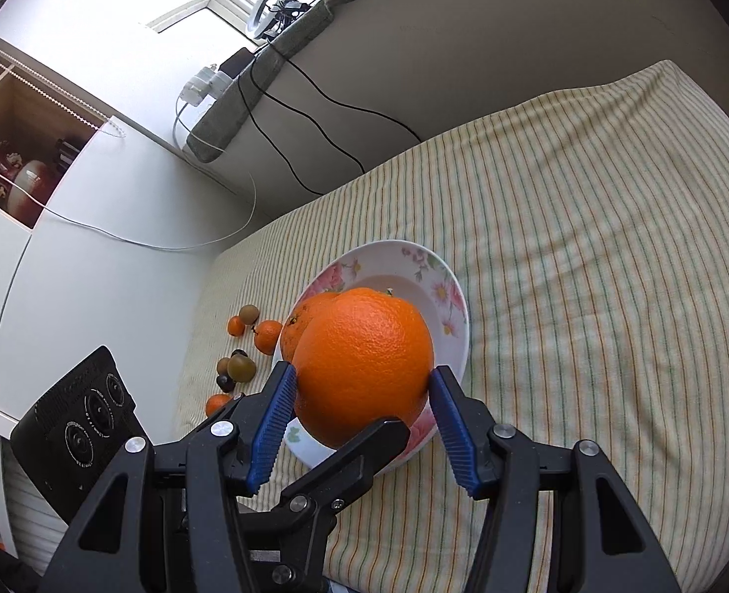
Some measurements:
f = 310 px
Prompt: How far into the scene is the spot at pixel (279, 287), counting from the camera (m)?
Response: 0.369 meters.

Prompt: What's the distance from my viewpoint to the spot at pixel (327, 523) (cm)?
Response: 8.0 centimeters.

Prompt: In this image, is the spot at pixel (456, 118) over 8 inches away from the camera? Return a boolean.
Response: True

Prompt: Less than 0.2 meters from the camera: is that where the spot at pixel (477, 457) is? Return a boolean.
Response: True

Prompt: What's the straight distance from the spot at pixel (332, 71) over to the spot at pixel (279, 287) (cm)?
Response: 32.2 centimeters.

